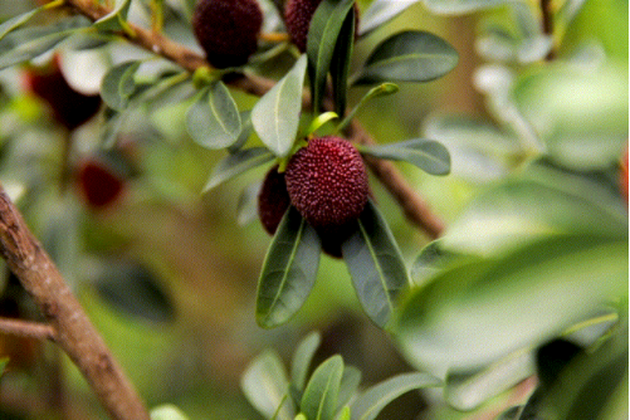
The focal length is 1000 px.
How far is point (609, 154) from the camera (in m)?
0.213
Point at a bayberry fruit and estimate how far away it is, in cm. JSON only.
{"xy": [327, 182], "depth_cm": 27.6}
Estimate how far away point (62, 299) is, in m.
0.294
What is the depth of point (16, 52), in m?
0.307
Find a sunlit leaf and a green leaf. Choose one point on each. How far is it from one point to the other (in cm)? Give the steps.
Sunlit leaf: at (375, 265), depth ≈ 28.4 cm
Green leaf: at (507, 301), depth ≈ 20.3 cm
Offset across the image ≈ 2.2 cm
Depth offset = 28.4 - 20.3 = 8.1 cm
Straight-line distance = √(offset across the image² + depth offset²) = √(2.2² + 8.1²) = 8.4 cm
